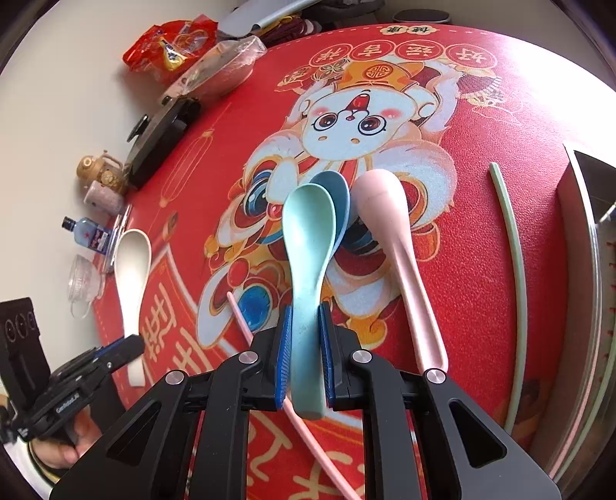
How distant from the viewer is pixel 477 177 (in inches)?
5.04

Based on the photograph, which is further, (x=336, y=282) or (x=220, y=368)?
(x=336, y=282)

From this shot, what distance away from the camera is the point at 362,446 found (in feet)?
0.356

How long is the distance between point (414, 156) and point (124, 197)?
0.673 metres

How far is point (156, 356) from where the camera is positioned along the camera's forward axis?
0.226 m

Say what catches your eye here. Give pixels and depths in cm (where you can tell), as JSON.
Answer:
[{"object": "pink spoon", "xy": [392, 239], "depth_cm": 13.5}, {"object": "green chopstick", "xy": [516, 269]}, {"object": "small bottle", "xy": [87, 234]}, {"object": "pink chopstick", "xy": [241, 320], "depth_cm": 17.8}, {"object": "metal utensil tray", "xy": [593, 269]}, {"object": "dark blue spoon", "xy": [339, 192], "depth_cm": 15.6}]

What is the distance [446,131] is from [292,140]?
153mm

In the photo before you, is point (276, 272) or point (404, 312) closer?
point (404, 312)

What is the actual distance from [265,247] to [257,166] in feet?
0.332

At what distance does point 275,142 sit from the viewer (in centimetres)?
24.2

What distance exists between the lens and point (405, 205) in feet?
0.445

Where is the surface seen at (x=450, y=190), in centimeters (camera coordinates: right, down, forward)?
(10.1, -4.4, 13.6)

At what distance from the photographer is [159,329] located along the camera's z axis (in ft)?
0.777

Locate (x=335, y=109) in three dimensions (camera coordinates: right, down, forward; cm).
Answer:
(3.4, -15.5, 21.7)

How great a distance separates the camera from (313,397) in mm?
101

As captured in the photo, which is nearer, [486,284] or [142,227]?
[486,284]

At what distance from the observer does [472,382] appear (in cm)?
9.4

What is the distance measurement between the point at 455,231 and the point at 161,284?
31.1 centimetres
